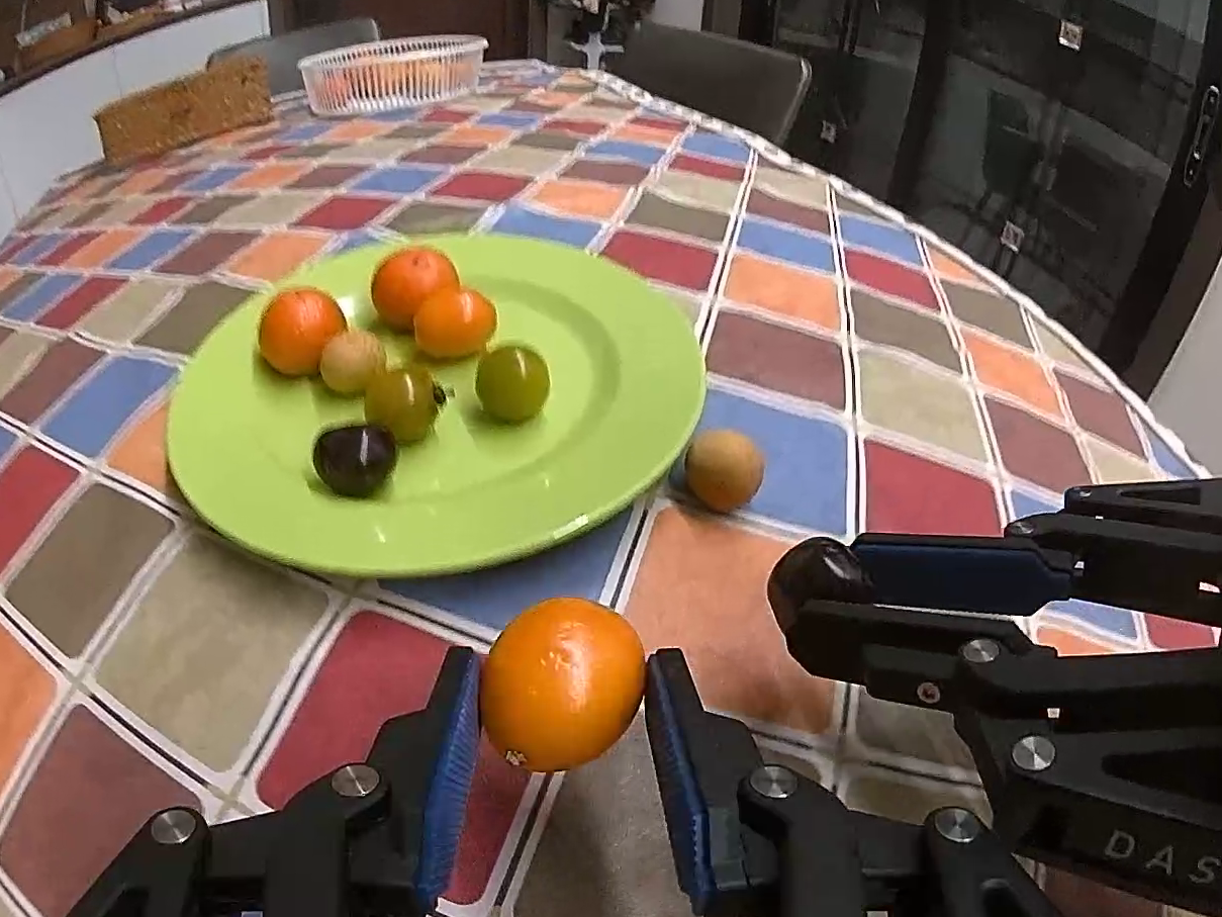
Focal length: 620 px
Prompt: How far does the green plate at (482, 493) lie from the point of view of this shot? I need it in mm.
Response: 193 mm.

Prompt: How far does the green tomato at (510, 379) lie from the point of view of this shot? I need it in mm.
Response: 213 mm.

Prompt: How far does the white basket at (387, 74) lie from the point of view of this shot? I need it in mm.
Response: 606 mm.

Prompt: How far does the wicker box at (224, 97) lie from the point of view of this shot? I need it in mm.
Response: 594 mm.

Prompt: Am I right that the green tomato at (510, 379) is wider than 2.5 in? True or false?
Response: False.

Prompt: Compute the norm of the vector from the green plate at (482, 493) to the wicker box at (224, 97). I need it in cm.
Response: 78.8 cm.

